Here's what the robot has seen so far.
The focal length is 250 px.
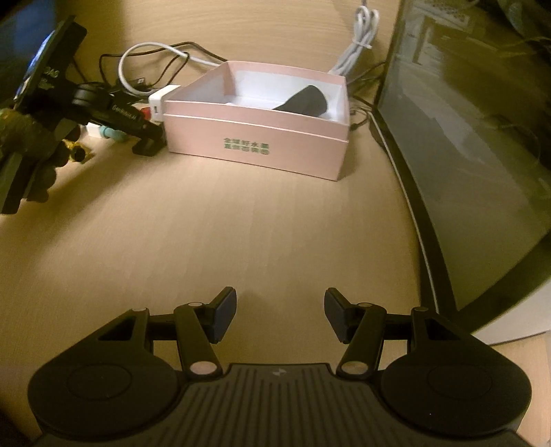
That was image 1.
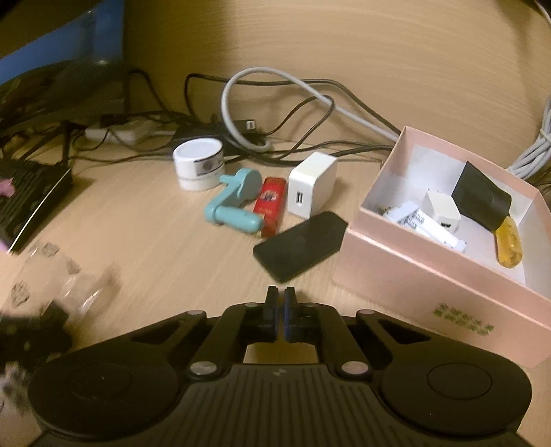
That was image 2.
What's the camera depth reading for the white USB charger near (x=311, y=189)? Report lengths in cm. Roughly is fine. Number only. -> 20
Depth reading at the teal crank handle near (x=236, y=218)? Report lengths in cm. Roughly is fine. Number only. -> 20
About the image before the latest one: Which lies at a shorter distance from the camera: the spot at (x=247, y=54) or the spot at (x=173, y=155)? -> spot at (x=173, y=155)
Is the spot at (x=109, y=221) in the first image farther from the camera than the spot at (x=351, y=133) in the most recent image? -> nope
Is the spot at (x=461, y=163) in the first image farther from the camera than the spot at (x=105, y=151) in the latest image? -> nope
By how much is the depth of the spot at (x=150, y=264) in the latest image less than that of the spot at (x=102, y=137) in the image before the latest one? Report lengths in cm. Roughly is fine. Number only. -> 12
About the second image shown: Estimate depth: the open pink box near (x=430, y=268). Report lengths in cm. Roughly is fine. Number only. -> 12
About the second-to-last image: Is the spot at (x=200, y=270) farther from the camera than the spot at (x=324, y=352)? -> yep
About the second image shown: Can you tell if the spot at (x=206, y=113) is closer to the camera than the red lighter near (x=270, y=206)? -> nope
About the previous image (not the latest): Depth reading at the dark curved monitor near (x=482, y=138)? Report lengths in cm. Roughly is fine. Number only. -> 13
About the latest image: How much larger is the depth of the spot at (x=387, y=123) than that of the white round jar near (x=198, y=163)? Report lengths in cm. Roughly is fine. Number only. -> 4
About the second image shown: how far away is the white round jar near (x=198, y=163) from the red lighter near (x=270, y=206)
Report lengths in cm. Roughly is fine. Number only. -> 8
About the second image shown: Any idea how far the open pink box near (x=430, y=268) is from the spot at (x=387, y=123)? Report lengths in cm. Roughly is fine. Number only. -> 22
